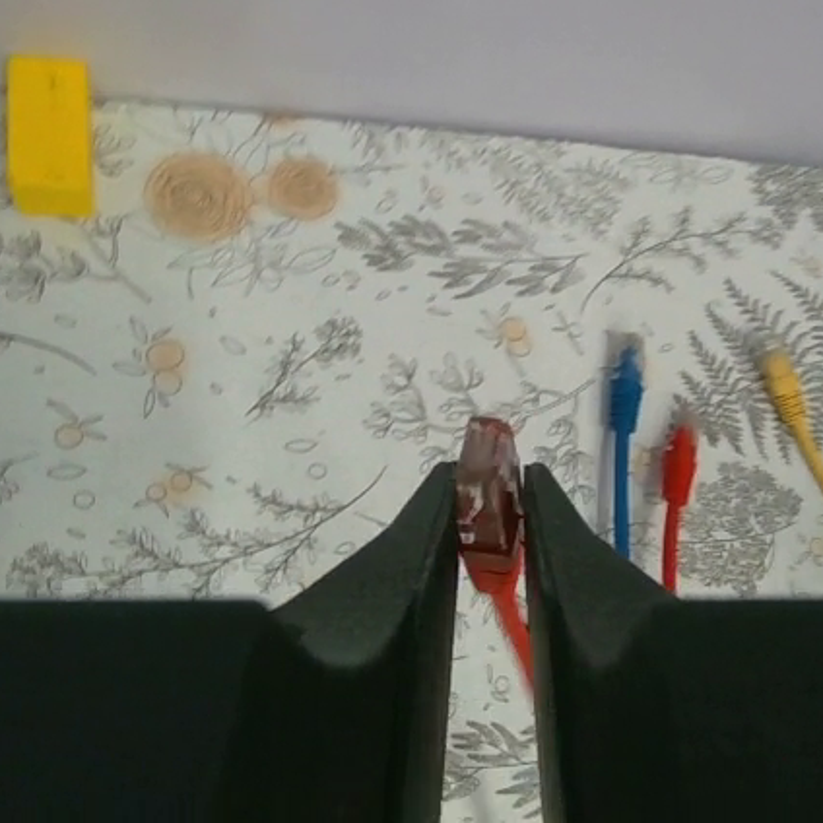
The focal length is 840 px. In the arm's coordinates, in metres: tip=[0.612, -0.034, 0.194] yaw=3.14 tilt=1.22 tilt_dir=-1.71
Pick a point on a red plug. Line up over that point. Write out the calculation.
Red plug: at (488, 480)
Where the gripper would land: (494, 471)
Error right in the picture ≈ -0.006 m
Error up in the picture ≈ -0.004 m
Picture right, in the arm's axes = (cos(yaw), sin(yaw)) = (cos(3.14), sin(3.14)) = (-1.000, 0.002)
Picture up, in the arm's axes = (-sin(yaw), cos(yaw)) = (-0.002, -1.000)
Move = error right * picture right + error up * picture up = -0.006 * (-1.000, 0.002) + (-0.004) * (-0.002, -1.000) = (0.006, 0.004) m
Target = tip + move = (0.612, -0.034) + (0.006, 0.004) = (0.618, -0.030) m
Distance to move = sqrt(0.006^2 + 0.004^2) = 0.007 m
Lined up to begin with (within 0.02 m)? 0.007 < 0.02, so yes
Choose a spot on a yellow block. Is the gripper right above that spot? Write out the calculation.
Yellow block: at (49, 132)
Where the gripper would land: (494, 471)
Error right in the picture ≈ -0.112 m
Error up in the picture ≈ 0.139 m
Picture right, in the arm's axes = (cos(yaw), sin(yaw)) = (cos(3.14), sin(3.14)) = (-1.000, 0.002)
Picture up, in the arm's axes = (-sin(yaw), cos(yaw)) = (-0.002, -1.000)
Move = error right * picture right + error up * picture up = -0.112 * (-1.000, 0.002) + 0.139 * (-0.002, -1.000) = (0.112, -0.139) m
Target = tip + move = (0.612, -0.034) + (0.112, -0.139) = (0.724, -0.173) m
Distance to move = sqrt(0.112^2 + (-0.139)^2) = 0.179 m
Lined up (within 0.02 m)? 0.179 >= 0.02, so no
